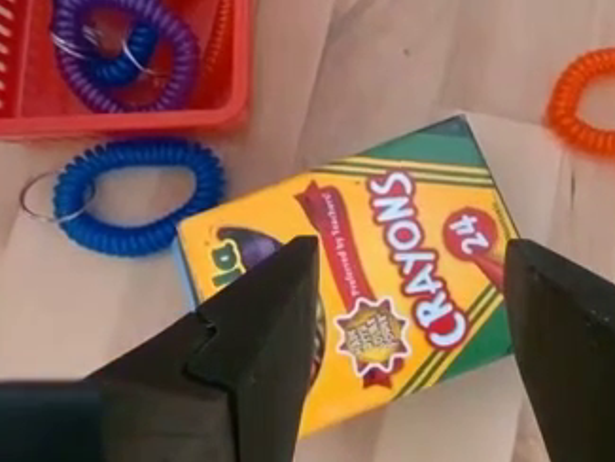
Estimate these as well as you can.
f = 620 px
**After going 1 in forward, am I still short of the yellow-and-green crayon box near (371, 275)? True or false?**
True

